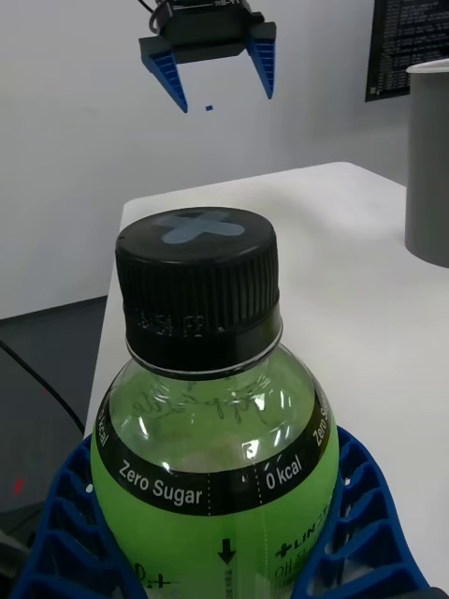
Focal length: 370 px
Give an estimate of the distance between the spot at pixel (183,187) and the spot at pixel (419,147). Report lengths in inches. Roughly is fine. Roughly 59 in.
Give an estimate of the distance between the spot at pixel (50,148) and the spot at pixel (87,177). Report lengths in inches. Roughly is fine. Roughly 8 in.
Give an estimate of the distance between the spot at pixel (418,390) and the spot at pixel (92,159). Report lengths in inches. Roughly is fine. Roughly 68 in.
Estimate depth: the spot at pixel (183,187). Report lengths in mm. I'd estimate 1834 mm.
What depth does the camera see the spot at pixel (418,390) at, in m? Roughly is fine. 0.32 m.
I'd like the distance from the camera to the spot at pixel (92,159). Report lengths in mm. It's roughly 1688 mm from the lens.
